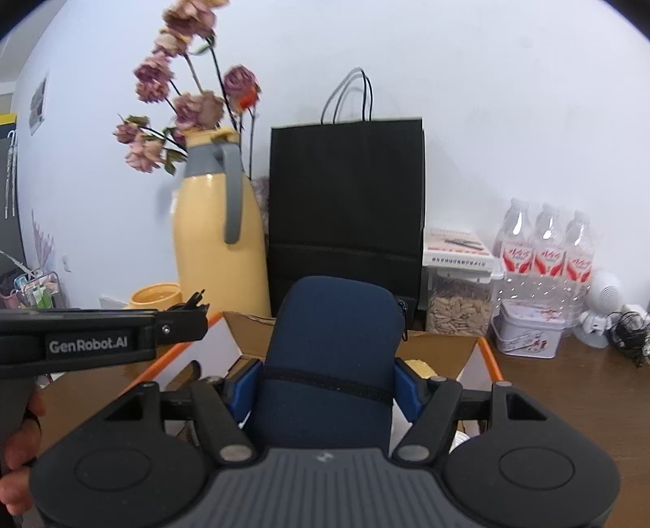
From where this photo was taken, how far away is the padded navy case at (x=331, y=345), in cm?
~12.8 centimeters
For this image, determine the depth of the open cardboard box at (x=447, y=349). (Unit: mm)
~329 millimeters
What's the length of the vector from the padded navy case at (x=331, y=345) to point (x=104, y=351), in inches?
~3.9 inches
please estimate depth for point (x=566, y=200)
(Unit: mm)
~395 millimeters
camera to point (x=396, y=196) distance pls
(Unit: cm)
~40.7 centimeters
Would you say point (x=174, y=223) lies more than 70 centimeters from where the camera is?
No
